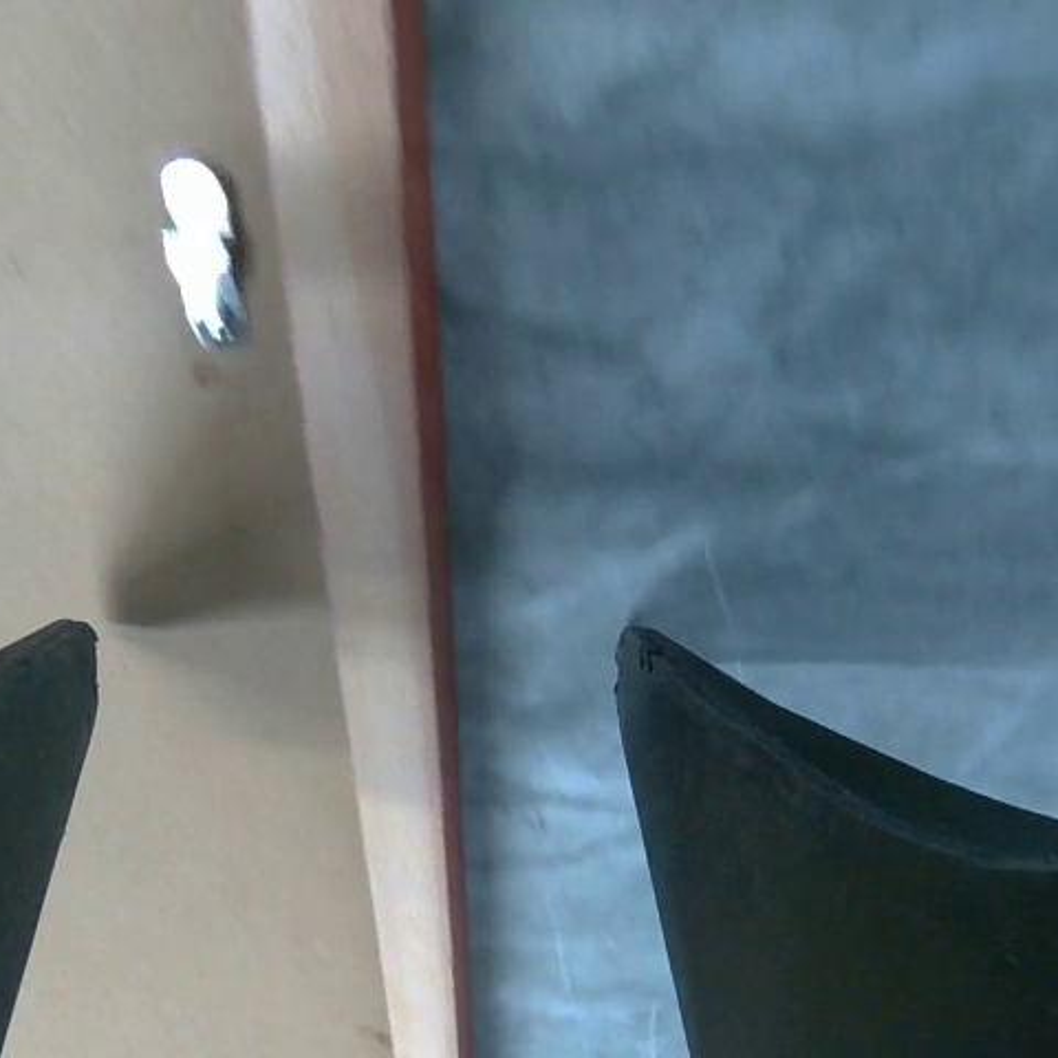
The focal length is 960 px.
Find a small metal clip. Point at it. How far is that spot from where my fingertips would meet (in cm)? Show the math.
Where the fingertips would meet: pixel (350, 645), depth ≈ 14.9 cm
Small metal clip: pixel (197, 236), depth ≈ 12.3 cm
Ahead = object depth − fingertip depth = 12.3 − 14.9 = -2.6 cm
Right of the fingertips ≈ -1.9 cm
Down from the fingertips ≈ -5.6 cm
Straight-line distance = √(ahead² + right² + down²) = √((-2.6)² + (-1.9)² + (-5.6)²) = 6.5 cm
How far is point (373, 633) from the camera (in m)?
0.151
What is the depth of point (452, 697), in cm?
16.4
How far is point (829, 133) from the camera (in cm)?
10.5
